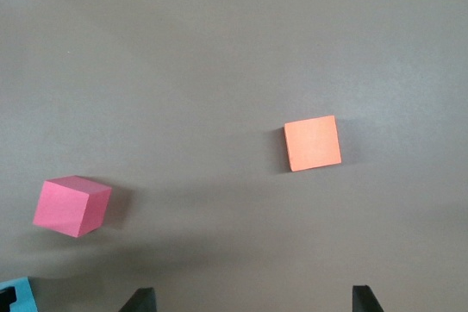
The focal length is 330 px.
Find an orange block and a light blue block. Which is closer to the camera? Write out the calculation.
Orange block: pixel (311, 138), depth ≈ 40.7 cm
Light blue block: pixel (23, 309), depth ≈ 45.9 cm
Comparison: 40.7 < 45.9
Closer to the camera: orange block
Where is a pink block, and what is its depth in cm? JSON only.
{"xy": [73, 202], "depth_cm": 41.5}
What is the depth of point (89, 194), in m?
0.42
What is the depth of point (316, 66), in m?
0.46
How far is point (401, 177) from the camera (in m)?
0.47
